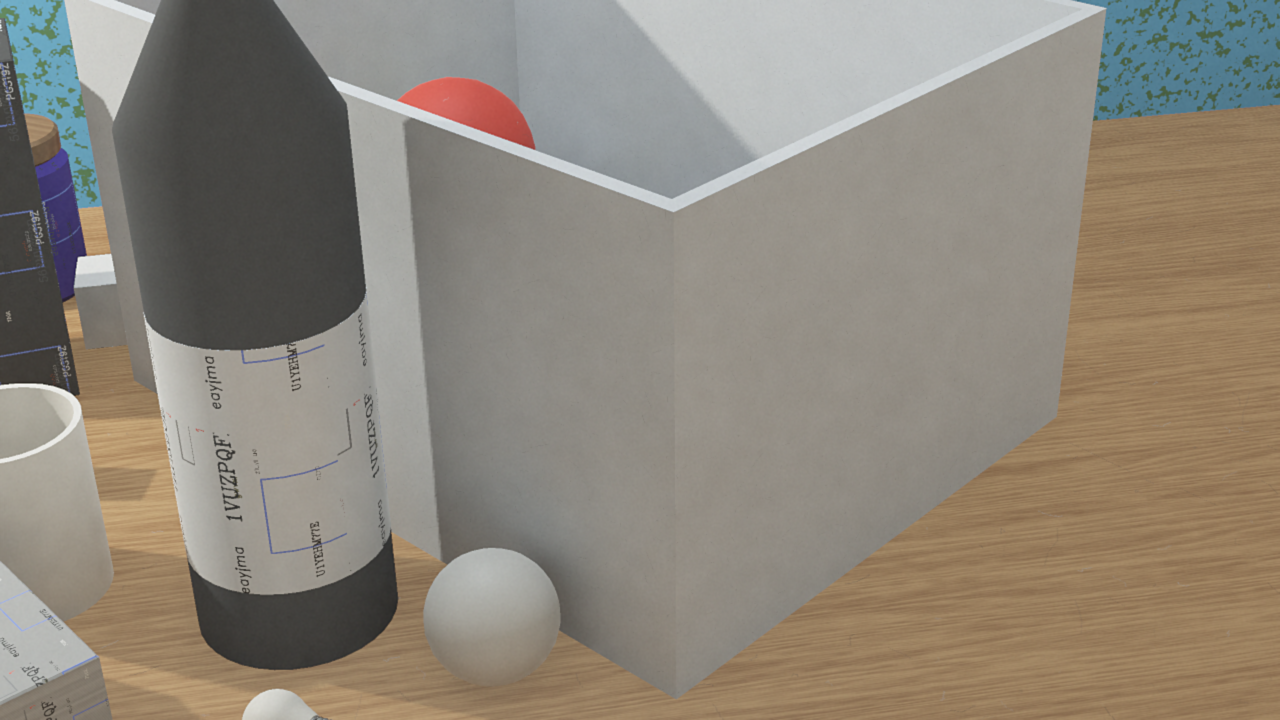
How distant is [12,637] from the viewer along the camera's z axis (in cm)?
64.1

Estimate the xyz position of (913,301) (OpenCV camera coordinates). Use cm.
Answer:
(11.9, -2.5, 74.7)

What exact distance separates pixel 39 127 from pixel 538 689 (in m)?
0.499

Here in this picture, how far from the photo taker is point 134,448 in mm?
885

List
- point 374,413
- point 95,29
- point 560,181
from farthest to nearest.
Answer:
point 95,29 → point 374,413 → point 560,181

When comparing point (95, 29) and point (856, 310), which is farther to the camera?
point (95, 29)

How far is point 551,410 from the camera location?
0.693 m

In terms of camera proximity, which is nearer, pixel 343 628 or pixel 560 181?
pixel 560 181

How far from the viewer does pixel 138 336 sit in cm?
92.3

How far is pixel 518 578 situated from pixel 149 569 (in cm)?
20.3

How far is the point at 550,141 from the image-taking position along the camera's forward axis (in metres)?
1.083

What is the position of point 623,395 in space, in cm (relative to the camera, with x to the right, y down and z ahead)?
(-0.6, 1.4, 65.8)

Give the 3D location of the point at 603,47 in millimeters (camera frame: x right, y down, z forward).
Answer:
(-22, -185, 1018)

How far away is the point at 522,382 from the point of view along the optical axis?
2.296ft

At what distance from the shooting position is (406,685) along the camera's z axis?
0.719 metres

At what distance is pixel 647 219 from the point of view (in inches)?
24.08

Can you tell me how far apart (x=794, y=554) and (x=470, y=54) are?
0.439 metres

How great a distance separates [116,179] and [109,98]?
46 millimetres

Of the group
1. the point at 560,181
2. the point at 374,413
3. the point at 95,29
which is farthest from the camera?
the point at 95,29

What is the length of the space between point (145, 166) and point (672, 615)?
0.876 ft

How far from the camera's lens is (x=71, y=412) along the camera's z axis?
2.496 feet

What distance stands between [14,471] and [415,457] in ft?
0.560

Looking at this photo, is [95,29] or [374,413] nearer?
[374,413]
